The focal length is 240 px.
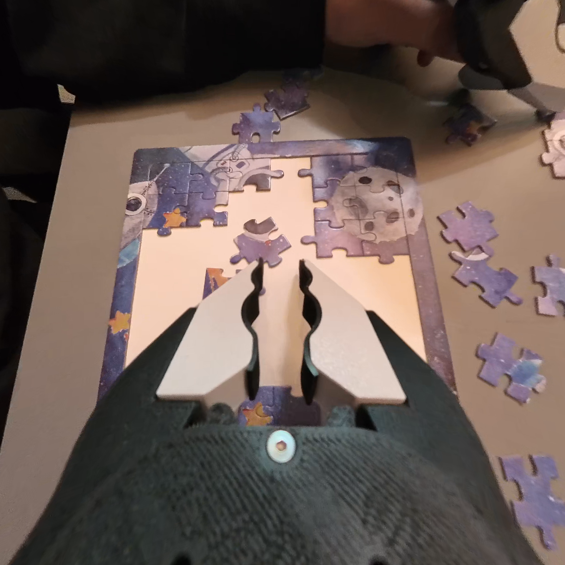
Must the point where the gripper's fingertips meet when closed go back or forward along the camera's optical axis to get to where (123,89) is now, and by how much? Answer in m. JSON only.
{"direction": "forward", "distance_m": 0.044}

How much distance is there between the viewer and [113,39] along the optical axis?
174mm

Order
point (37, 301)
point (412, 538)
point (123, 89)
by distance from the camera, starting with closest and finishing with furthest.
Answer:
point (412, 538)
point (37, 301)
point (123, 89)

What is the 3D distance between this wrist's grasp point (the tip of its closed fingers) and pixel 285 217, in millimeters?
39

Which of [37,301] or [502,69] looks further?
[37,301]

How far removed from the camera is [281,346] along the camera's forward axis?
151 mm

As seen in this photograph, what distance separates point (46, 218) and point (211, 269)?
0.20m

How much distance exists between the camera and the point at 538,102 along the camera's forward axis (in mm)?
166

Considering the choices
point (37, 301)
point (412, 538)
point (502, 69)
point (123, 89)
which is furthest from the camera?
point (123, 89)

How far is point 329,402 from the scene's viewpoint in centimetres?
7.1

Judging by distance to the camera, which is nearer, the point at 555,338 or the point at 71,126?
the point at 555,338

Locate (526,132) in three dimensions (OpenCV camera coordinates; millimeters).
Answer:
(187, -115, 182)

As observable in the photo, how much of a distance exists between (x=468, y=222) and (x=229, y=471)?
20.0cm

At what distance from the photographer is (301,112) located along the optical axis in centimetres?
19.6

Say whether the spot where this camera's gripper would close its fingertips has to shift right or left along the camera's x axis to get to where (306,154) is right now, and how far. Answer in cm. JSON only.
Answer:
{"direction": "right", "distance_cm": 1.9}

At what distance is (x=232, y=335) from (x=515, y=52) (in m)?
0.22

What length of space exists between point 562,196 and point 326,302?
0.21 m

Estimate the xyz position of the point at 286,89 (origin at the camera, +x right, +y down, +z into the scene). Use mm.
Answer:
(3, -165, 202)

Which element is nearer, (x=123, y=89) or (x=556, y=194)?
(x=556, y=194)

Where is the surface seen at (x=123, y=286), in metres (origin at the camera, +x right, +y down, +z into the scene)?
(-0.110, 0.003, 0.165)

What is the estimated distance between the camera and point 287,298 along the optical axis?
15.8 cm

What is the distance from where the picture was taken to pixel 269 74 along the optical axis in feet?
0.68

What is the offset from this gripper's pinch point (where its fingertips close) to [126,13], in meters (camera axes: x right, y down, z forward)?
(-0.110, -0.174, 0.014)

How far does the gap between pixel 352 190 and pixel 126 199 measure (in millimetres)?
172

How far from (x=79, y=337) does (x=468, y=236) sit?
0.888 feet

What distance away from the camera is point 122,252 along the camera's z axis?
171 millimetres

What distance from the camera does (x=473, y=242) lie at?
0.16 metres
